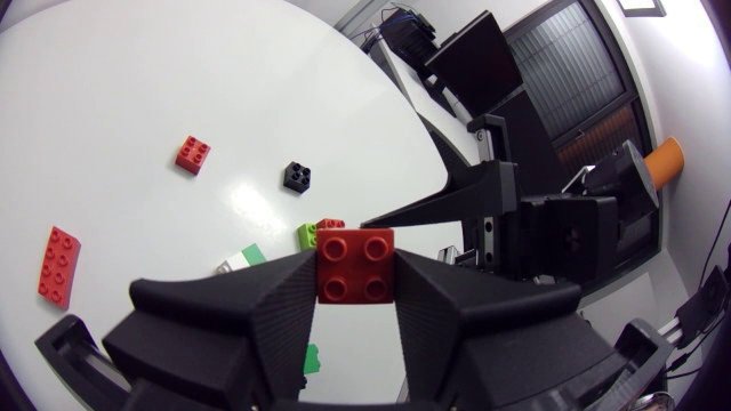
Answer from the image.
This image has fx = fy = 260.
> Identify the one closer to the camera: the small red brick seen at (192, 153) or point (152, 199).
point (152, 199)
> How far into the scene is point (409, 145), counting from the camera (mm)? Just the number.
720
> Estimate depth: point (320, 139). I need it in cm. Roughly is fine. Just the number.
45
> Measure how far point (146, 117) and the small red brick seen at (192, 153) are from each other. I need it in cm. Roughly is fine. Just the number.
9
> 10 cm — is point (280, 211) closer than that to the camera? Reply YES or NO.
NO
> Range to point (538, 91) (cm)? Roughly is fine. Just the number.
186
